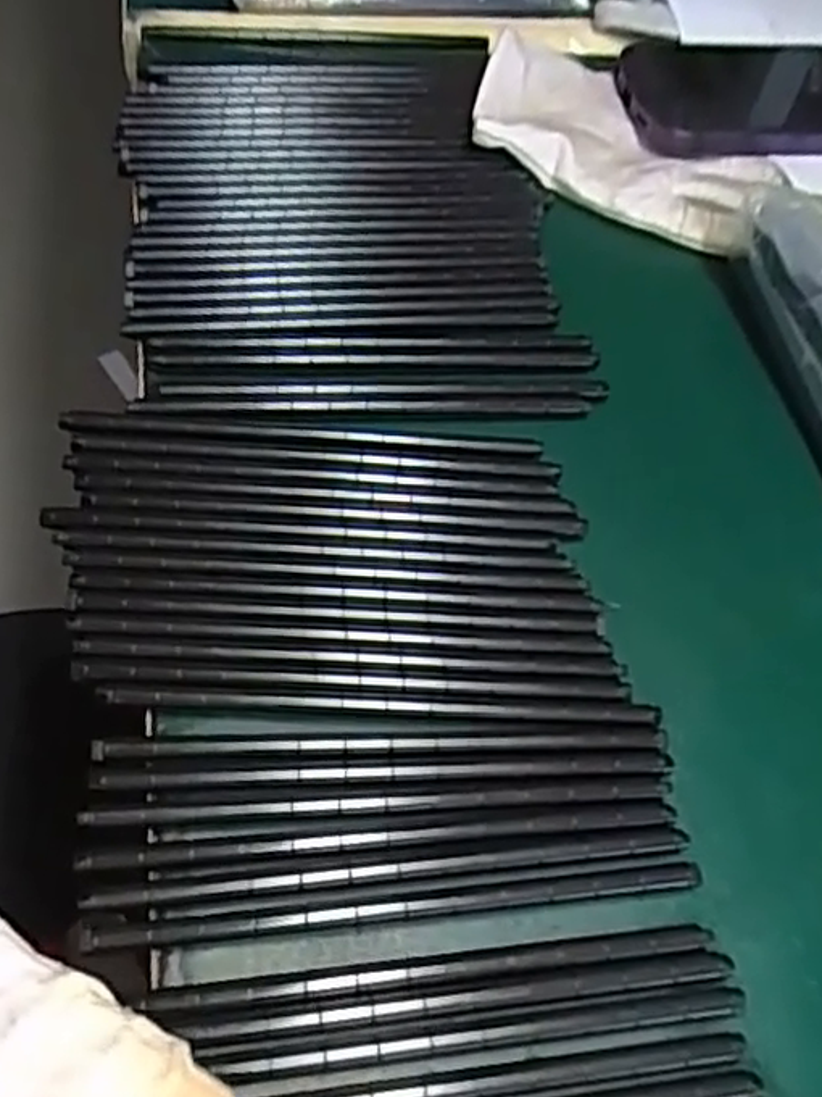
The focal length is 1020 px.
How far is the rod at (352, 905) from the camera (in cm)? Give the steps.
Opposite edges: (78, 932), (697, 869)
Real size ≈ 17.1 cm
Apparent size = √((697 - 78)² + (932 - 869)²) = 622 px
Depth = focal length · real size / apparent size = 1020 · 17.1 / 622 = 28.0 cm
